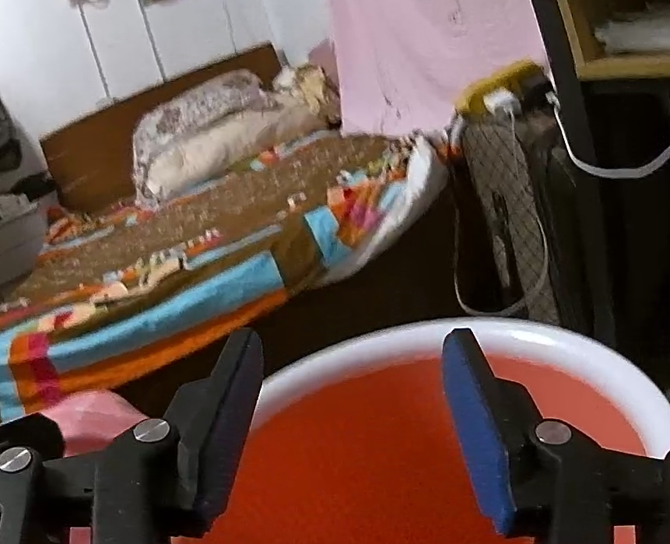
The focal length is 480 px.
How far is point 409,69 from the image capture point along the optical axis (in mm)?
1381

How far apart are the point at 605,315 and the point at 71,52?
8.813ft

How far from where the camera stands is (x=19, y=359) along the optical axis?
623 millimetres

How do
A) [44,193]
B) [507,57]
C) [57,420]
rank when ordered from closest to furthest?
[57,420] < [507,57] < [44,193]

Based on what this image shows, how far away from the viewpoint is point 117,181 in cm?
229.9

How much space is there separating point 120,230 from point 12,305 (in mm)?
641

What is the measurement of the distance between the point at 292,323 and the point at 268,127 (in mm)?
1481

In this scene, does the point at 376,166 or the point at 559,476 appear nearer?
the point at 559,476

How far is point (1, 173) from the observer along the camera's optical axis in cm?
212.2

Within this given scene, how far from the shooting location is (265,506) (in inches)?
11.09

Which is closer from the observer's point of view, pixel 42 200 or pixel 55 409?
pixel 55 409

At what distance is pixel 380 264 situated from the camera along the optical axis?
29.64 inches

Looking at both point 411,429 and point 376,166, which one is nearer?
point 411,429

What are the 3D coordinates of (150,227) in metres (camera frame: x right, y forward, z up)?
(-0.607, 1.492, 0.135)

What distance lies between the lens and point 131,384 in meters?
0.662

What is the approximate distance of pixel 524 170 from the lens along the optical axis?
648 millimetres

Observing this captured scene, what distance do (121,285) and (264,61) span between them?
1.890 meters

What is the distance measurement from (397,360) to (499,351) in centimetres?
6.8

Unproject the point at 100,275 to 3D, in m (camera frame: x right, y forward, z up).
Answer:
(-0.604, 1.137, -0.023)

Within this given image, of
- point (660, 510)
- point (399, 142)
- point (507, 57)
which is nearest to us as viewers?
point (660, 510)

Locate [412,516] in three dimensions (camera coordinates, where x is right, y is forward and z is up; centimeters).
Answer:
(5.5, 31.8, -18.1)

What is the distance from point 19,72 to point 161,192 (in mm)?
1292

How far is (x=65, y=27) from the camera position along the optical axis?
2.074 m
